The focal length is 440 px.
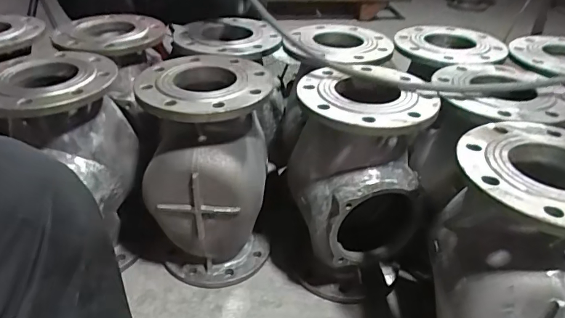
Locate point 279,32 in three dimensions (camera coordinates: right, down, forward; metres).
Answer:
(-0.005, -0.228, 0.801)

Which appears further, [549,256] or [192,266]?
[192,266]

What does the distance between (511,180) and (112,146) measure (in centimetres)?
60.7

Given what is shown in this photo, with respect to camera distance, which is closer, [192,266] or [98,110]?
[98,110]

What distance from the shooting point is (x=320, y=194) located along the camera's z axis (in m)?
0.686

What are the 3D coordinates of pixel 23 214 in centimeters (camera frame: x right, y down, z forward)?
(-17.1, 3.6, 29.2)

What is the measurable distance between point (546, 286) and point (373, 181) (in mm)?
261

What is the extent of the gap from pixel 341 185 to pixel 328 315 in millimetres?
255

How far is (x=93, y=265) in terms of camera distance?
0.344 metres

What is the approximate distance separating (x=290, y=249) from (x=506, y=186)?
515mm

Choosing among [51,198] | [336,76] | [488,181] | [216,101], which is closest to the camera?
[51,198]

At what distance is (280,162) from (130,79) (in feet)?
1.385

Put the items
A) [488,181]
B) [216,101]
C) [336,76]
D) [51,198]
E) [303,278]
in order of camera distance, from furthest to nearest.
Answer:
[303,278]
[336,76]
[216,101]
[488,181]
[51,198]

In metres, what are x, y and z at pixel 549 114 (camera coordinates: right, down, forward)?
(0.378, -0.062, 0.626)

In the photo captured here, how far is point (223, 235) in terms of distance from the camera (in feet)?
2.459

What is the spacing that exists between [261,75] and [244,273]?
36.9cm

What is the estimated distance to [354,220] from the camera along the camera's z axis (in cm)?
81.6

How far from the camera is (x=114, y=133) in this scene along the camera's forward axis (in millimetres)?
765

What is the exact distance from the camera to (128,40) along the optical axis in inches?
32.51

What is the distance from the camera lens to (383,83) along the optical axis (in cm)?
70.2

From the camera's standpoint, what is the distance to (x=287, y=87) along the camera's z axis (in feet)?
3.841

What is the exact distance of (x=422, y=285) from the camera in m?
0.820

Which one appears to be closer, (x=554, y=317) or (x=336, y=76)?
(x=554, y=317)
